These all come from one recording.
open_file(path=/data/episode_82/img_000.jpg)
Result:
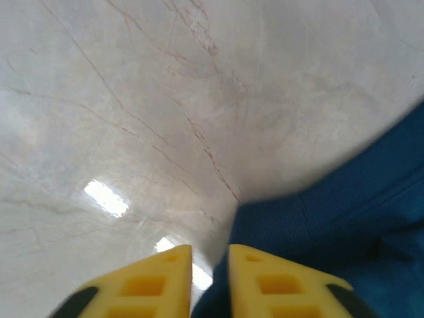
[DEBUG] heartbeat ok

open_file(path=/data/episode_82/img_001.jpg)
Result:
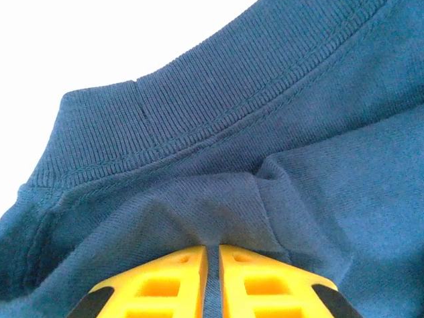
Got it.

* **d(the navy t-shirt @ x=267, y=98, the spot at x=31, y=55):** 7 cm
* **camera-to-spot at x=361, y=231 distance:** 10 cm
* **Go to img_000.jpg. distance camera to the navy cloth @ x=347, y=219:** 10 cm
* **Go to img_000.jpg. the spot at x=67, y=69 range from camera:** 10 cm
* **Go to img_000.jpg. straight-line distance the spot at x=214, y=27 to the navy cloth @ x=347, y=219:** 9 cm
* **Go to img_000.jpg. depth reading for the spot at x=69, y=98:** 10 cm
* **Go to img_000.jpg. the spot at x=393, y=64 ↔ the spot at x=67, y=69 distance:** 12 cm
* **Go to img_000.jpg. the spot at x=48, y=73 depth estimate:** 10 cm
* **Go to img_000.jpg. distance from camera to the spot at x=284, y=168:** 11 cm
